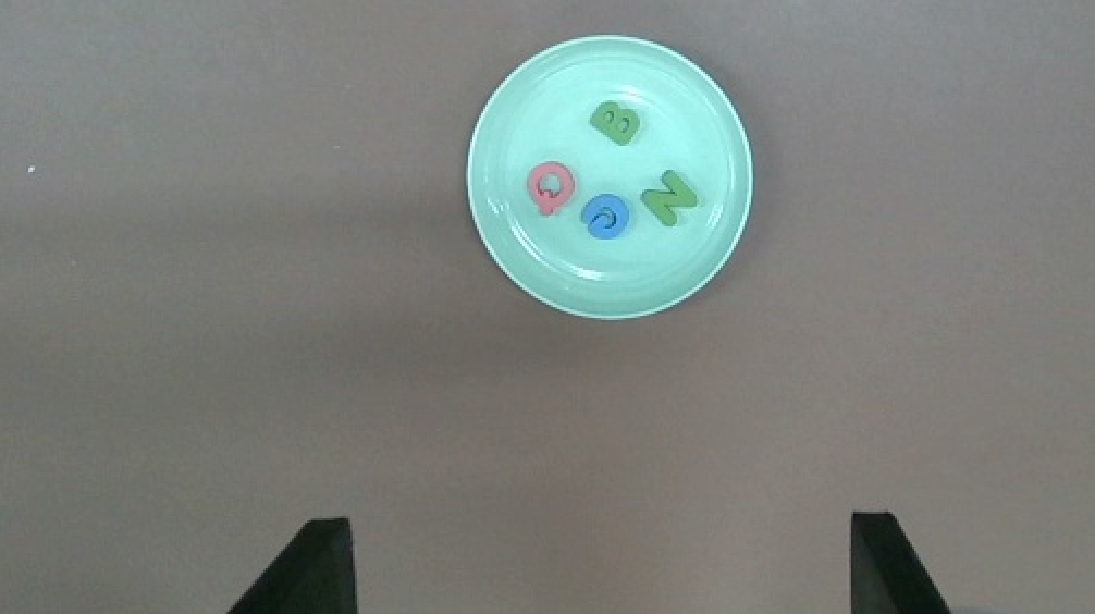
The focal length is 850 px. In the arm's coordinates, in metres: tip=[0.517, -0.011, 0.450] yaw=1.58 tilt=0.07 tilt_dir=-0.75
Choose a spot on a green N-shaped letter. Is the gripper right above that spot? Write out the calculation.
Green N-shaped letter: pixel (680, 197)
Going straight down, the gripper lands at: (665, 203)
Error right in the picture ~ 0.011 m
Error up in the picture ~ 0.005 m
Picture right, in the arm's axes = (cos(yaw), sin(yaw)) = (cos(1.58), sin(1.58)) = (-0.009, 1.000)
Picture up, in the arm's axes = (-sin(yaw), cos(yaw)) = (-1.000, -0.009)
Move = error right * picture right + error up * picture up = 0.011 * (-0.009, 1.000) + 0.005 * (-1.000, -0.009) = (-0.005, 0.011) m
New position = tip + move = (0.517, -0.011) + (-0.005, 0.011) = (0.512, 0.000) m
Length of the move = sqrt((-0.005)**2 + 0.011**2) = 0.012 m
Lined up (within 0.02 m)? 0.012 < 0.02, so yes
